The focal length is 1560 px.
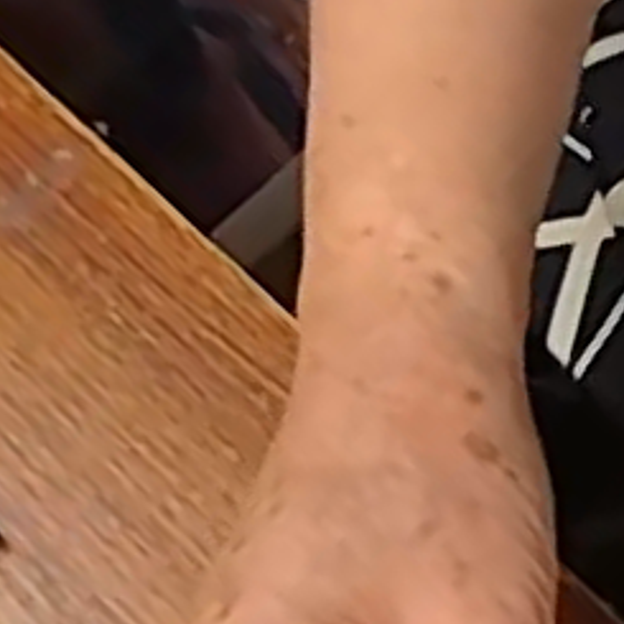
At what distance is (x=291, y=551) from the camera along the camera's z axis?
283mm

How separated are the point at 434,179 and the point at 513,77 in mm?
32

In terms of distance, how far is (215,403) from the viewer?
0.40m

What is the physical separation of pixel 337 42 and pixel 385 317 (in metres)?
0.07

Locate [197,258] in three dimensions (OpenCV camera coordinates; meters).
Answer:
(-0.030, -0.014, 0.416)

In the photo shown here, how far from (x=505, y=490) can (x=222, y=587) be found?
5.5cm

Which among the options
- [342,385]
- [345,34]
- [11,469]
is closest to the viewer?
[342,385]

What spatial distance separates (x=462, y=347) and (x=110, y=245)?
15.0 centimetres

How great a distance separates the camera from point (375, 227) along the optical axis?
312 mm

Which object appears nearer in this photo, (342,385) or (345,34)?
(342,385)

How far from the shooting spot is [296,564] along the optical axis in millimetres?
282

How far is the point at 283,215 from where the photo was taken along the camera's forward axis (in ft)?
2.08

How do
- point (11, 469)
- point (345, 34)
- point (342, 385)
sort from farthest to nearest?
point (11, 469) → point (345, 34) → point (342, 385)

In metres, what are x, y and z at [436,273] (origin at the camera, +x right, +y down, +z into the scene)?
(0.025, -0.008, 0.306)

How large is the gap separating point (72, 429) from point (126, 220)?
0.06 meters

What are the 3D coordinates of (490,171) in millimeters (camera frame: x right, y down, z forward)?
(36, -29, 318)

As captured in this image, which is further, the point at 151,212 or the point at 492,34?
the point at 151,212

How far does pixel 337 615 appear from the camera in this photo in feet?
0.92

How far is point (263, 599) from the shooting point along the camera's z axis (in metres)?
0.28

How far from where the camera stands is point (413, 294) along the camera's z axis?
1.001 feet

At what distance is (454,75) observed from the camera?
320 millimetres

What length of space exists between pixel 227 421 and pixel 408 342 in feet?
0.36

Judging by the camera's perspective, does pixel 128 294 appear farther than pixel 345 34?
Yes
